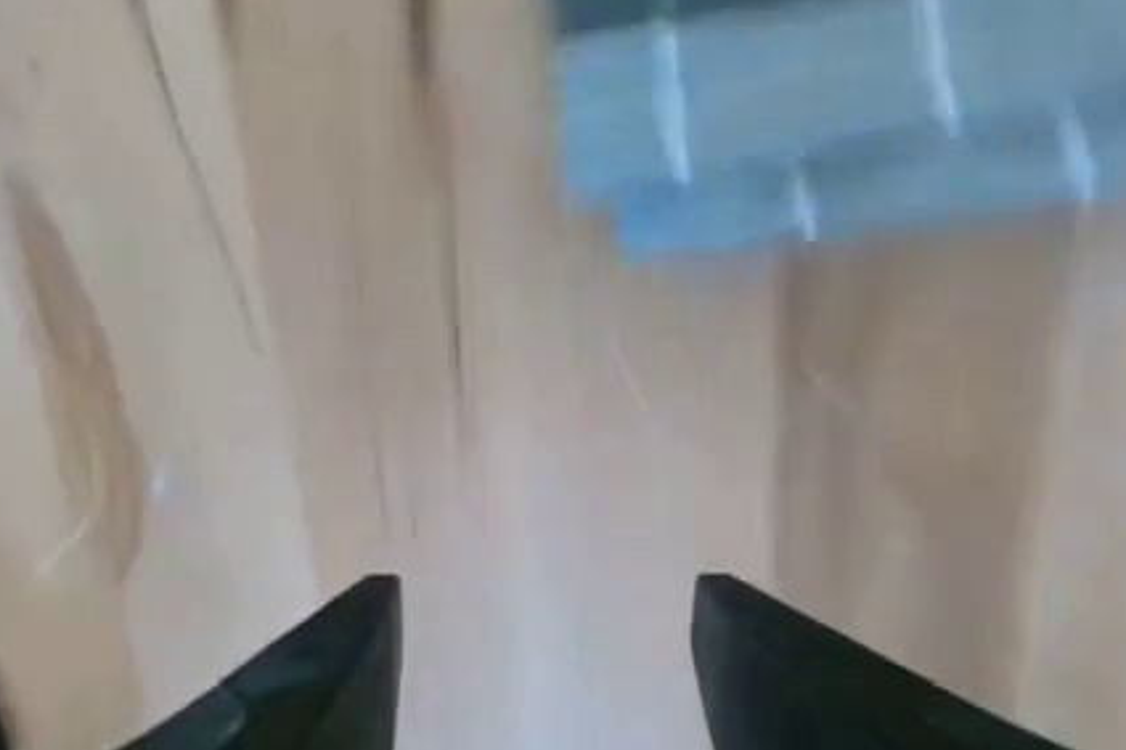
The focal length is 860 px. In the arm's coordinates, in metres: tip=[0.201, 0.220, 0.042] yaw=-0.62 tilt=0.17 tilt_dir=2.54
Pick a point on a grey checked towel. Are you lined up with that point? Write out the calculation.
Grey checked towel: pixel (790, 109)
Where the gripper would land: (587, 473)
Gap right in the picture ≈ 0.028 m
Gap up in the picture ≈ 0.061 m
Picture right, in the arm's axes = (cos(yaw), sin(yaw)) = (cos(-0.62), sin(-0.62)) = (0.814, -0.581)
Picture up, in the arm's axes = (-sin(yaw), cos(yaw)) = (0.581, 0.814)
Move = gap right * picture right + gap up * picture up = 0.028 * (0.814, -0.581) + 0.061 * (0.581, 0.814) = (0.058, 0.033) m
Target = tip + move = (0.201, 0.220) + (0.058, 0.033) = (0.259, 0.253) m
Length of the move = sqrt(0.058^2 + 0.033^2) = 0.067 m
Lined up (within 0.02 m)? 0.067 >= 0.02, so no
